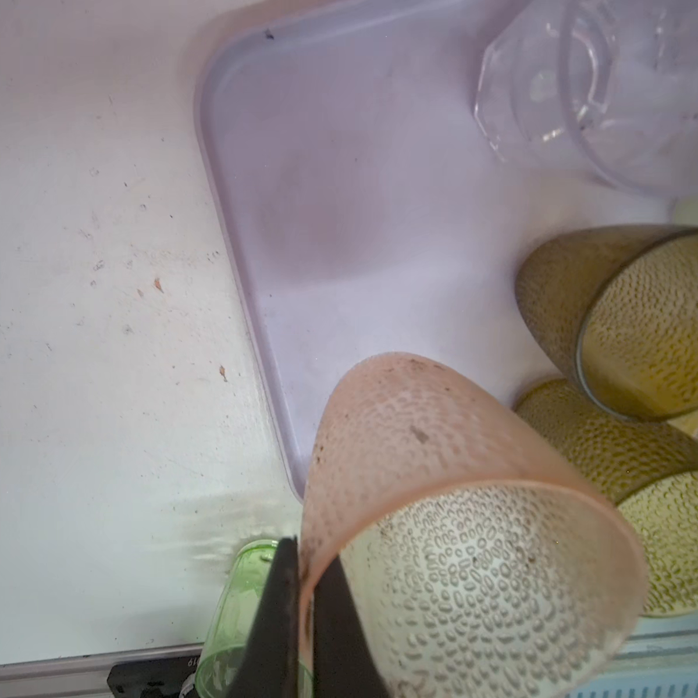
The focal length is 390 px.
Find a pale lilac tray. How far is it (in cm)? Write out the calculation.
Location: (382, 224)
Edge pixels: (236, 272), (580, 180)
Apparent span = √((580 − 236)² + (272 − 180)²) = 356 px
Physical span ≈ 18.5 cm
Depth = focal length × physical span / apparent span = 390 × 18.5 / 356 = 20.3 cm
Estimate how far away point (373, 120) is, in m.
0.194
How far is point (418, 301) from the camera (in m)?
0.225
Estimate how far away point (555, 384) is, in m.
0.231
